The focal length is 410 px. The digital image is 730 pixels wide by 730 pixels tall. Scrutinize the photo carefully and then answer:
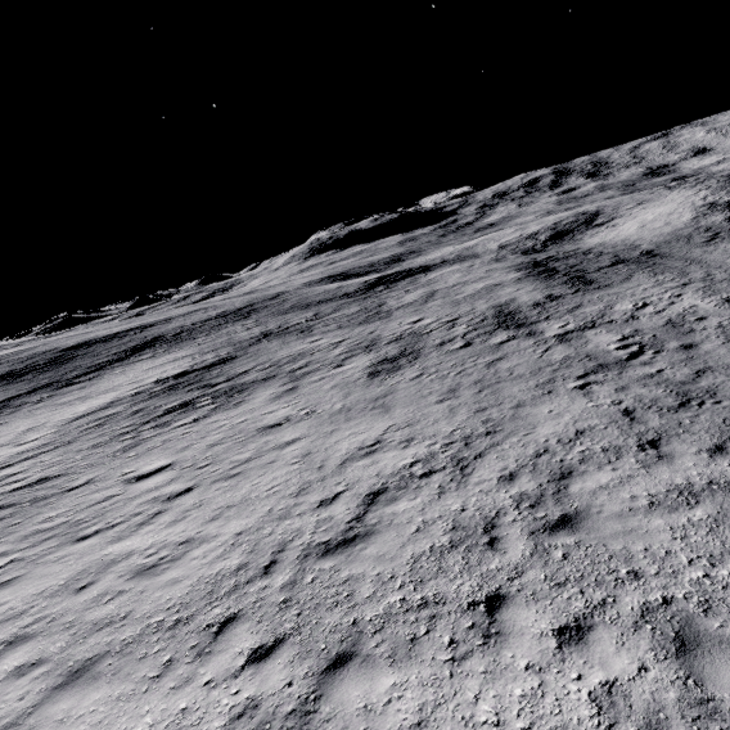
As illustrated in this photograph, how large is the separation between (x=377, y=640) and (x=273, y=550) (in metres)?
3.35

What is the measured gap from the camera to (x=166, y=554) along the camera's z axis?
889cm

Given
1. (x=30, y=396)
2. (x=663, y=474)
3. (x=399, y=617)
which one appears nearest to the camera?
(x=399, y=617)

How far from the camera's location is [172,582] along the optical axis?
25.5 ft

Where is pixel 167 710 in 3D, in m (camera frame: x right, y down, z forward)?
(-2.50, 4.38, 5.04)

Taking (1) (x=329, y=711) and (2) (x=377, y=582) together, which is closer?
(1) (x=329, y=711)

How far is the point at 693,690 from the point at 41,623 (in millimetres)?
9991

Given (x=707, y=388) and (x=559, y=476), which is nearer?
(x=559, y=476)

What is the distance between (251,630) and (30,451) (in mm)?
22308

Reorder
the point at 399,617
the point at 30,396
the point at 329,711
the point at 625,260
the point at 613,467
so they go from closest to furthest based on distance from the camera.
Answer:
the point at 329,711
the point at 399,617
the point at 613,467
the point at 625,260
the point at 30,396

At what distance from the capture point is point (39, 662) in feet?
21.0

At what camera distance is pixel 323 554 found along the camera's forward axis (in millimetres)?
7612

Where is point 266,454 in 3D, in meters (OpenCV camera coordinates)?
(-3.27, 3.00, 13.59)

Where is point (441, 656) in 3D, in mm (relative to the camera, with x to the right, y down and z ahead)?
(960, 3653, 4999)

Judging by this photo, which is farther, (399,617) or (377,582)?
(377,582)

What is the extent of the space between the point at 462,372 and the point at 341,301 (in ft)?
102

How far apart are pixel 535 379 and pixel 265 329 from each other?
103 ft

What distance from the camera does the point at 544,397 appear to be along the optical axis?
506 inches

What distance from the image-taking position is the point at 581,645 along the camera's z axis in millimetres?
4759

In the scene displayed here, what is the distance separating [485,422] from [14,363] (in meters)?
66.6

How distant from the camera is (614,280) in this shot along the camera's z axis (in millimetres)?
26159

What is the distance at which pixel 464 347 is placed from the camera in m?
20.6

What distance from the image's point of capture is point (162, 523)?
34.3 ft
